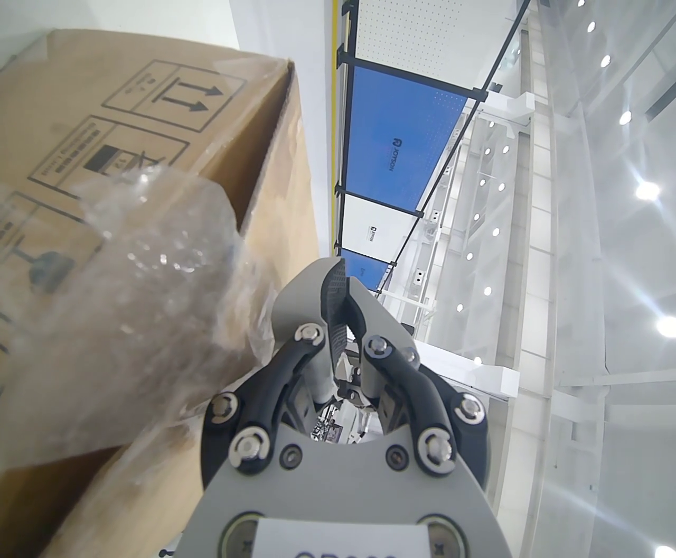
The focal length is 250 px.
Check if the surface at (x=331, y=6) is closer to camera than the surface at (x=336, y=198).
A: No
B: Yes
B
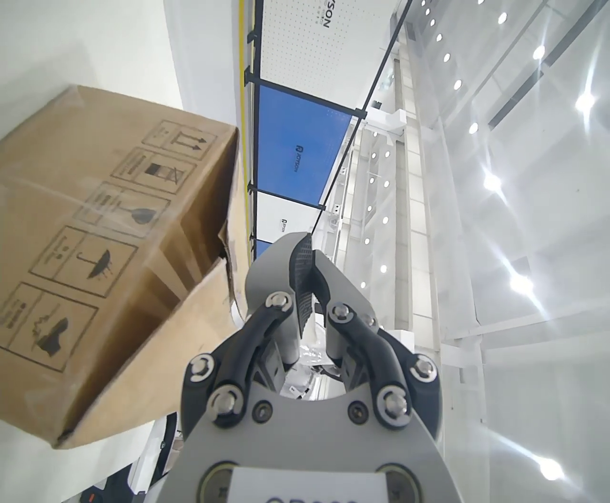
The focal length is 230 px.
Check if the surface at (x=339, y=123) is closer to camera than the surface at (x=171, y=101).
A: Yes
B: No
B
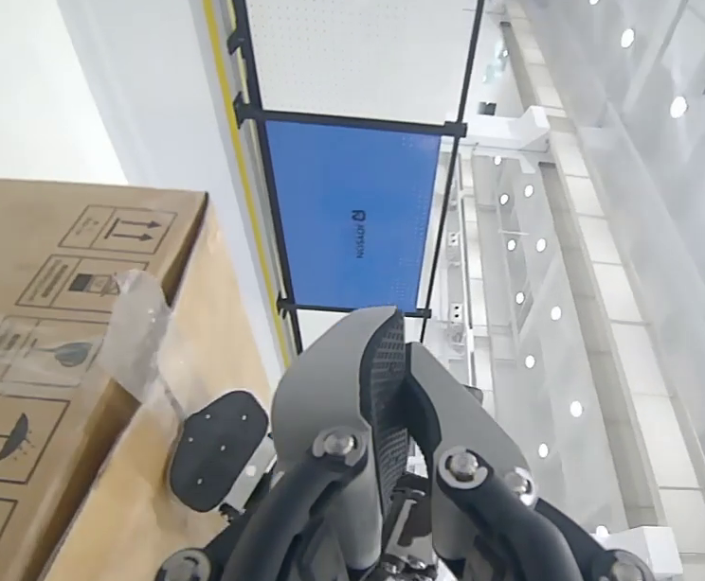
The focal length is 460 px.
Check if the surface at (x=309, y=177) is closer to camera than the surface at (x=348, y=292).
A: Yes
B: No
A
